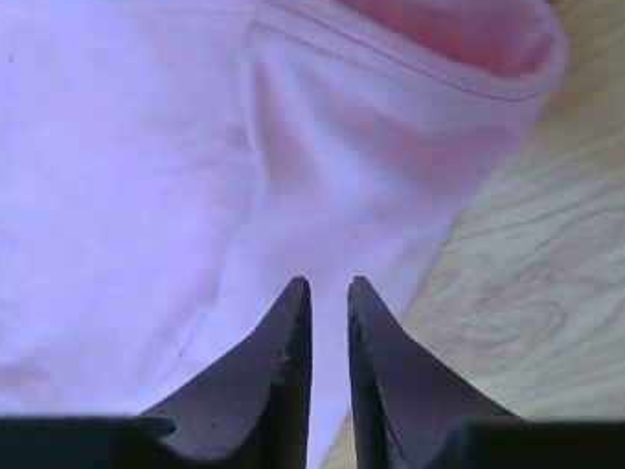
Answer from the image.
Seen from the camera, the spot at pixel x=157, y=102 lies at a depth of 8.0 in.
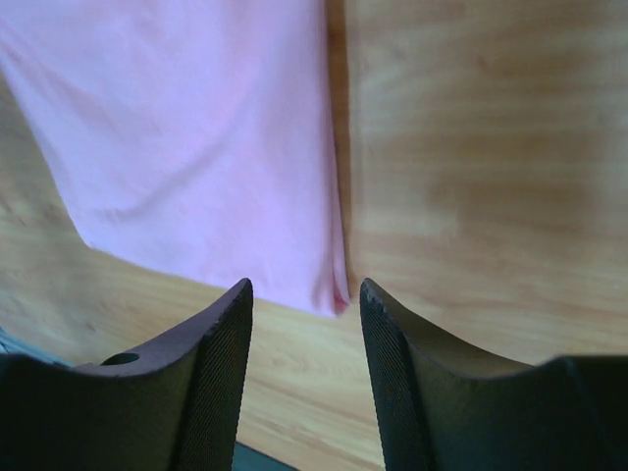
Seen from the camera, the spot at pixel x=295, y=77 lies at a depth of 6.1 in.
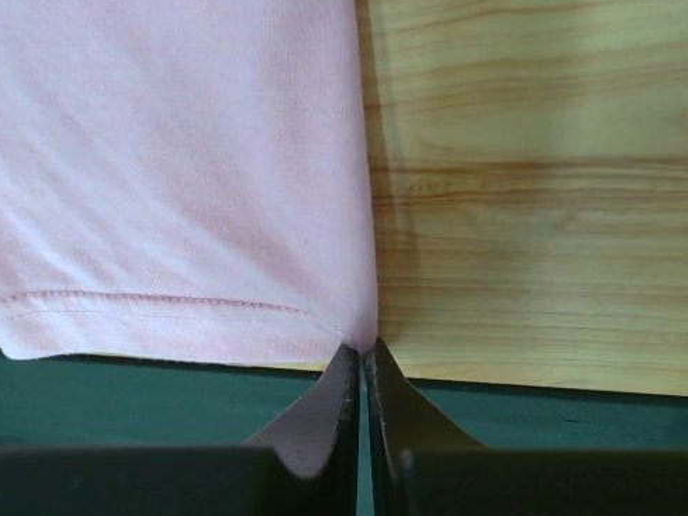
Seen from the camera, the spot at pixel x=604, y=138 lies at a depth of 3.9 in.
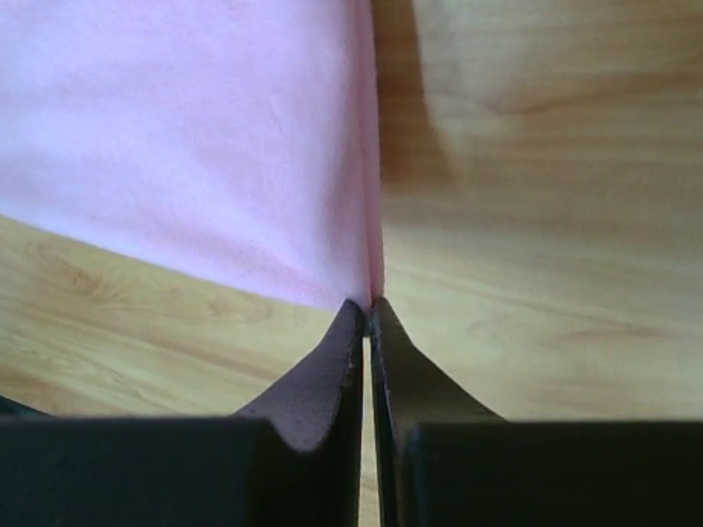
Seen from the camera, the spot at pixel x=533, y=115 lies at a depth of 4.9 in.
